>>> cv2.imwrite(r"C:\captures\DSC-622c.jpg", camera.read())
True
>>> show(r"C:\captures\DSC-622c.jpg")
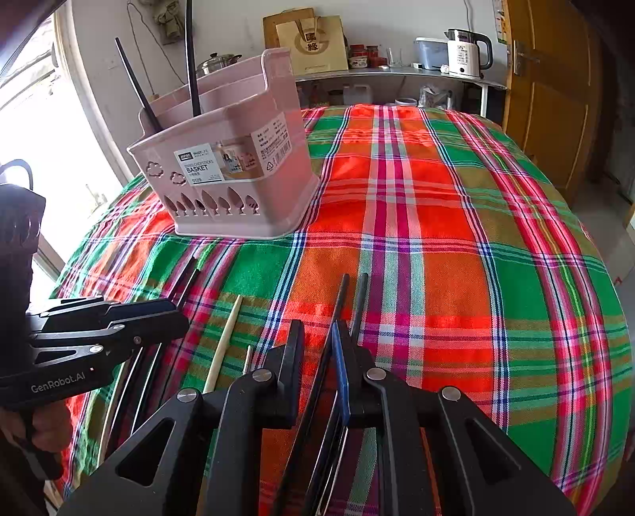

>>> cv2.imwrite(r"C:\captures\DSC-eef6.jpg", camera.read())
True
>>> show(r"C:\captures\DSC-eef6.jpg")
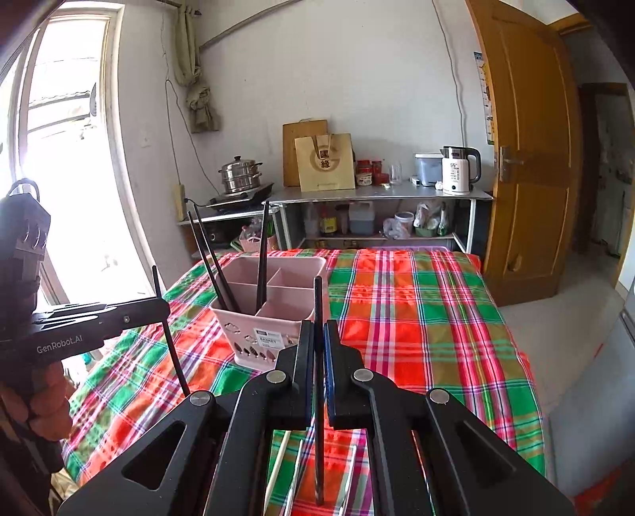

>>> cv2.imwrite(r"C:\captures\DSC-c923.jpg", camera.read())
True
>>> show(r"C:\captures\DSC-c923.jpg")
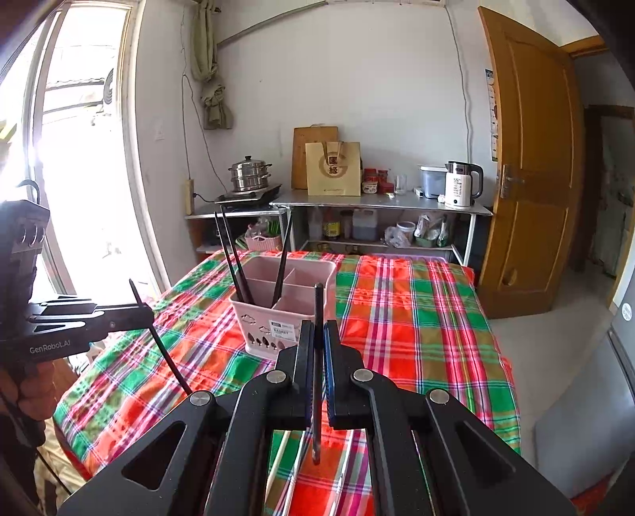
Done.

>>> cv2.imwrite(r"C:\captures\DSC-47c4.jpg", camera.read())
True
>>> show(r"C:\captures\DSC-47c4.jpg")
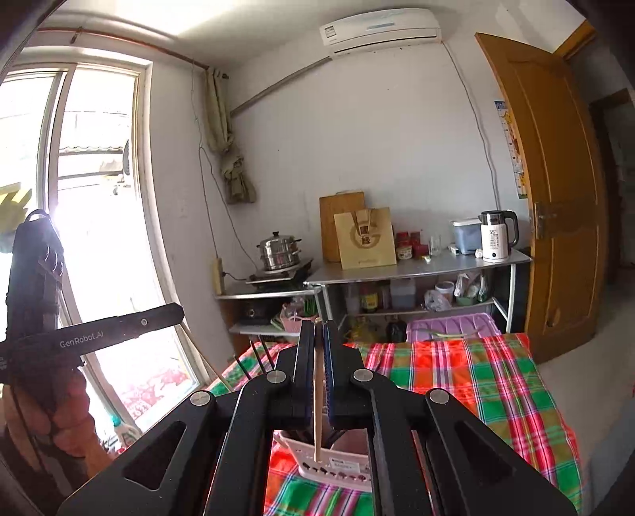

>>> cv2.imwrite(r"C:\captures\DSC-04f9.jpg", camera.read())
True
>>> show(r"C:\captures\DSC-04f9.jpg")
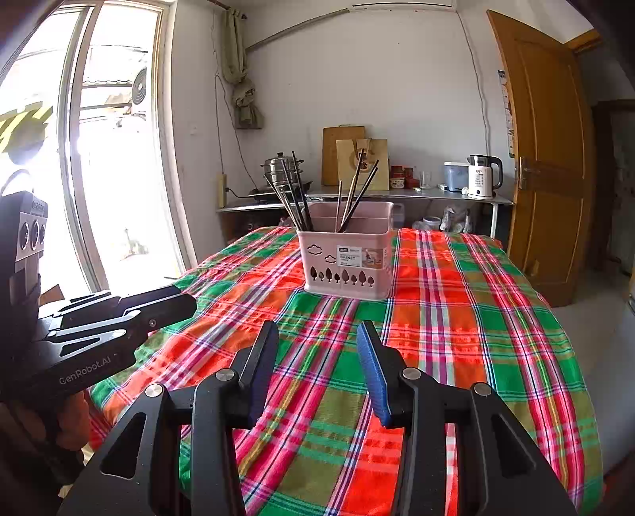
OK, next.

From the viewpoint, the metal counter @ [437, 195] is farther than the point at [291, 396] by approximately 37.5 inches.
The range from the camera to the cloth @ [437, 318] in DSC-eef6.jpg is 14.6 inches.
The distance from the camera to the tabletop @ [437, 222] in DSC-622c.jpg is 6.6 inches.
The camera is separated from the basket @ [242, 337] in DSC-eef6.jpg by 12.3 inches.
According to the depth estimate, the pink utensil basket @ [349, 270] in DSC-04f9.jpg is 15.0 inches from the camera.
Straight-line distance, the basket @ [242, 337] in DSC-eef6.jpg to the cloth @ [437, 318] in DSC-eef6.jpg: 12.2 inches.
